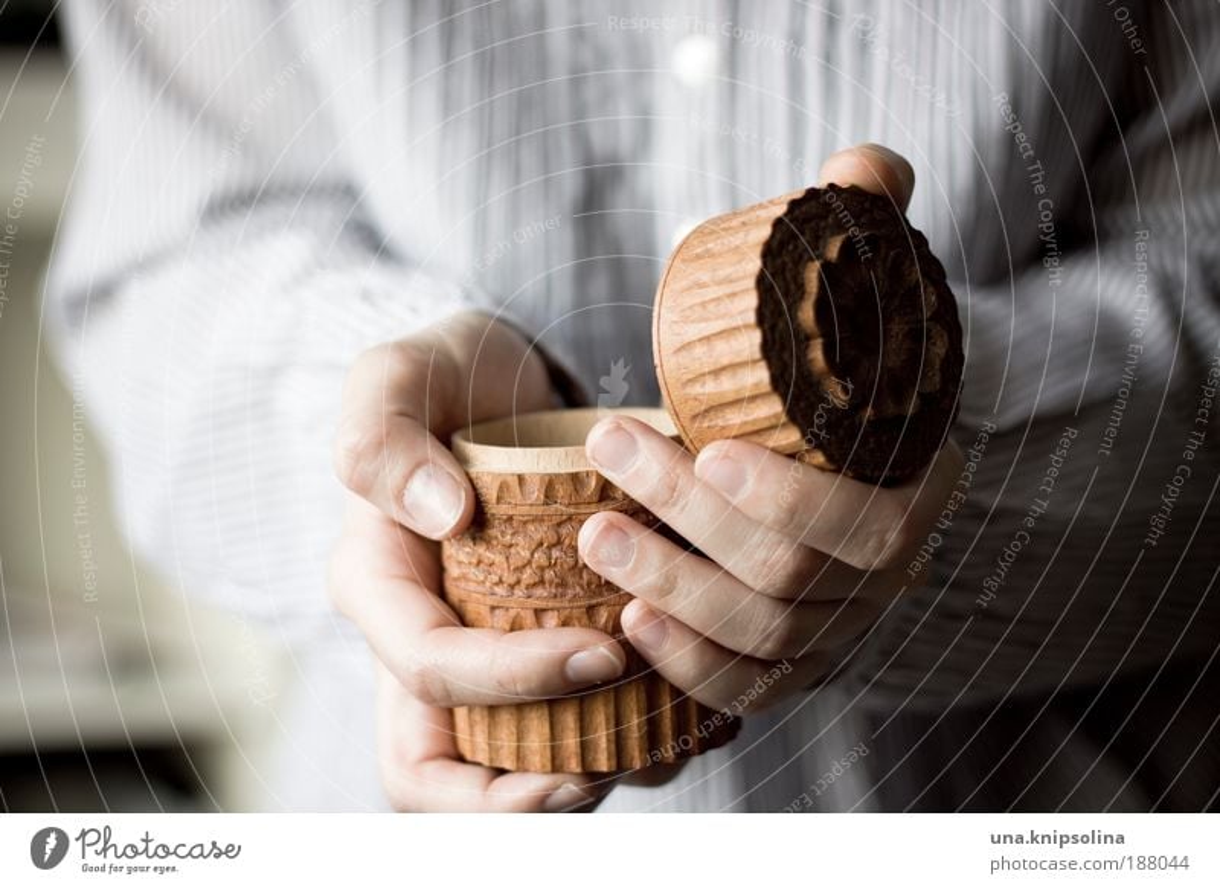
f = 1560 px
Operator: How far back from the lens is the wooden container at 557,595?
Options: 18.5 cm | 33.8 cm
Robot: 33.8 cm
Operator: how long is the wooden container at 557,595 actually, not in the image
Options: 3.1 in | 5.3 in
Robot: 3.1 in
